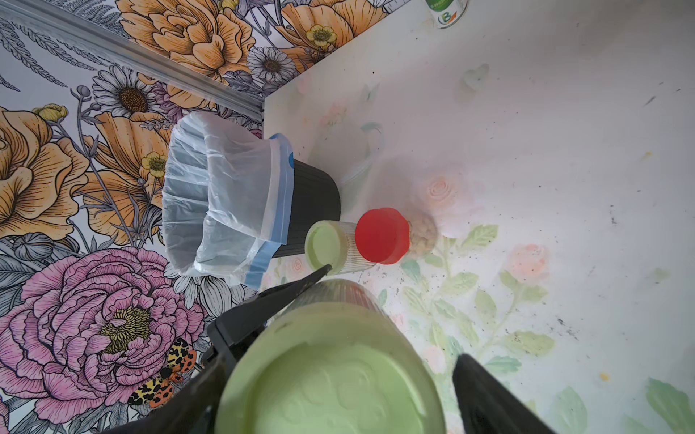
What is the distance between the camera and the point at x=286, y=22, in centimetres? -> approx. 49.8 centimetres
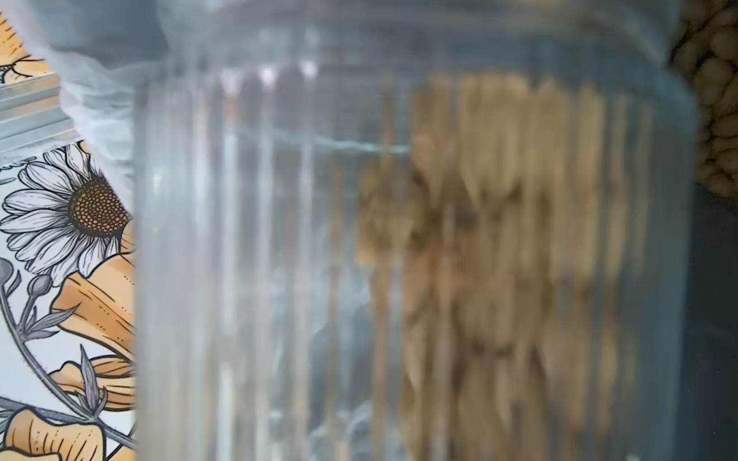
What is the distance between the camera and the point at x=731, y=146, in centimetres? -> approx. 18.5 centimetres
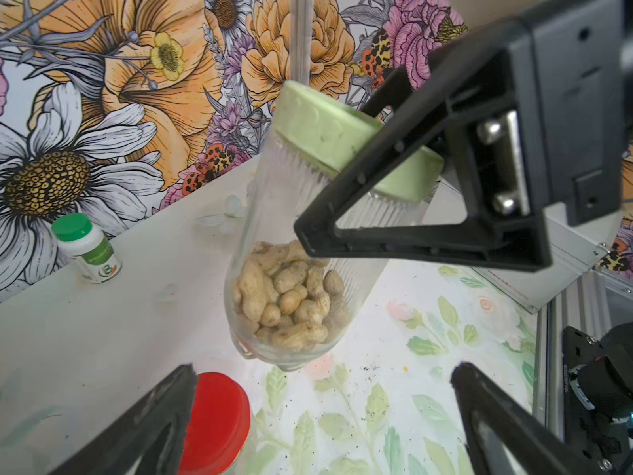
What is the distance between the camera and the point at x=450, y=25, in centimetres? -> approx. 48.8 centimetres
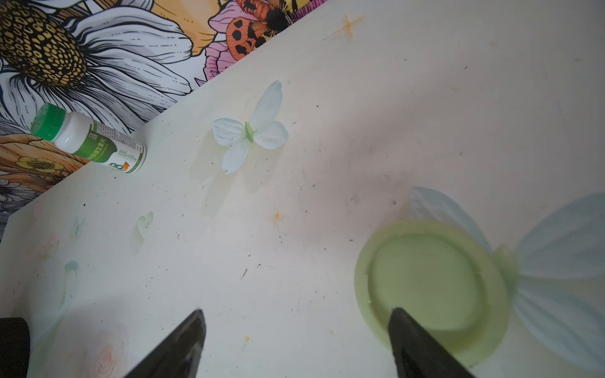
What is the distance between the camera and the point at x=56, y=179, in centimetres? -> approx. 45.9 centimetres
